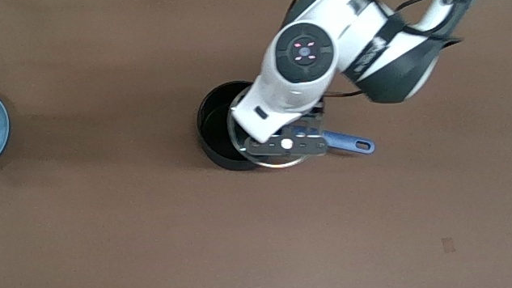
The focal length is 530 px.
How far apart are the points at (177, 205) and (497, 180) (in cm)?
66.2
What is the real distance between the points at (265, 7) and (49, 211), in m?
0.659
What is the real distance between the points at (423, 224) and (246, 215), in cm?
35.3
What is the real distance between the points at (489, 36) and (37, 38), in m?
1.023
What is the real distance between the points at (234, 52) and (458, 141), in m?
0.510
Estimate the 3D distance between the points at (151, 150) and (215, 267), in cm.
27.2
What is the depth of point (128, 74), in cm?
116.0
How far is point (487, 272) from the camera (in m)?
1.027
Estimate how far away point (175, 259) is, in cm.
103.1
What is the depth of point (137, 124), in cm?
112.4
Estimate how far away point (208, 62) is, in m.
1.170
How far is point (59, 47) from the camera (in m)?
1.186
